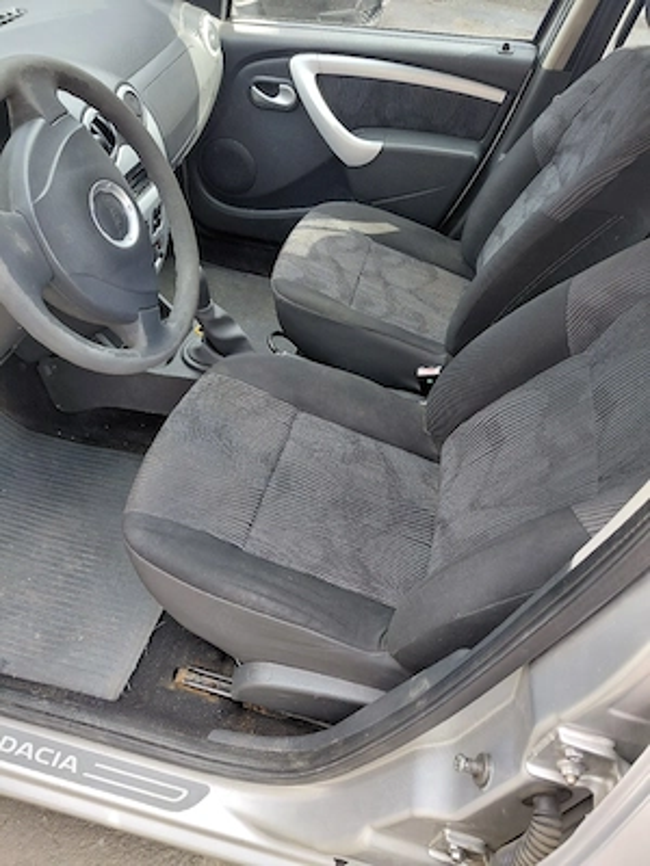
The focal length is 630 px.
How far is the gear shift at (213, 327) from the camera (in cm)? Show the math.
Edge pixels: (200, 272), (252, 350)
Actual size ≈ 18.7 cm
Size in the image = √((252 - 200)² + (350 - 272)²) = 94 px
Depth = focal length · actual size / size in the image = 630 · 18.7 / 94 = 125.3 cm
